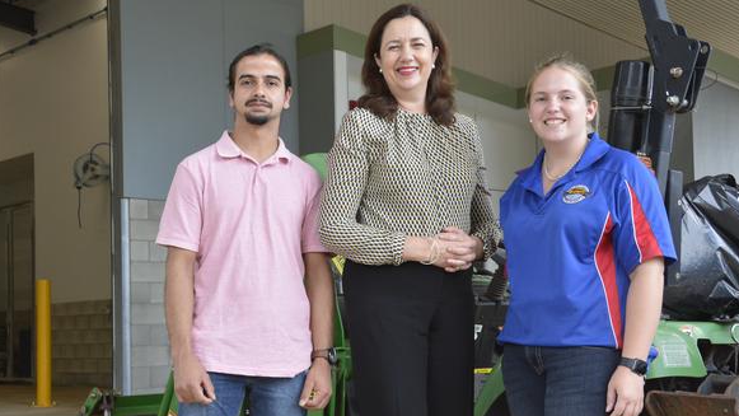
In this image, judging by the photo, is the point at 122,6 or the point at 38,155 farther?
the point at 38,155

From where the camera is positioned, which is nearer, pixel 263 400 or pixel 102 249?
pixel 263 400

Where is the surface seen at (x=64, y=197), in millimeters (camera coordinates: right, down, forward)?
(-4061, -135, 12383)

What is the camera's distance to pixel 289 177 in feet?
8.16

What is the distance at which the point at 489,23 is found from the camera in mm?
13563

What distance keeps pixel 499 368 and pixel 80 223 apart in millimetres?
9898

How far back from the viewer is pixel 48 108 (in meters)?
12.5

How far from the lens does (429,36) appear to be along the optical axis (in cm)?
246

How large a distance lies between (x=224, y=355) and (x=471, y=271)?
66cm

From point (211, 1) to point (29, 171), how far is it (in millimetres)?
5587

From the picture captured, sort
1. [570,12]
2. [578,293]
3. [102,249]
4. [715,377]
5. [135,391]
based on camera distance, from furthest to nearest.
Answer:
1. [570,12]
2. [102,249]
3. [135,391]
4. [715,377]
5. [578,293]

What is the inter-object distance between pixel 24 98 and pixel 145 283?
16.0 feet

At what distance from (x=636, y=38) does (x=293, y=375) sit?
1476cm

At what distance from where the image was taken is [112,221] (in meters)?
9.42

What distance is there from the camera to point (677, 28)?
2.74 m

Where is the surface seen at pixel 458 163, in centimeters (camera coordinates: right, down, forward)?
(24, -12, 247)

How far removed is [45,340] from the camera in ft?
32.1

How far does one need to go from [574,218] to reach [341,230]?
0.56 metres

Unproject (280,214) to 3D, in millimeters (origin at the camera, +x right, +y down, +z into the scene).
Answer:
(-232, 17, 2427)

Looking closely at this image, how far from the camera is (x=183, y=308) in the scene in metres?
2.34

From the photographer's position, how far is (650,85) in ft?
8.91

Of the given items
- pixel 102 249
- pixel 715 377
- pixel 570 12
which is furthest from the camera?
pixel 570 12

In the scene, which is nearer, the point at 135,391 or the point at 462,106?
the point at 135,391
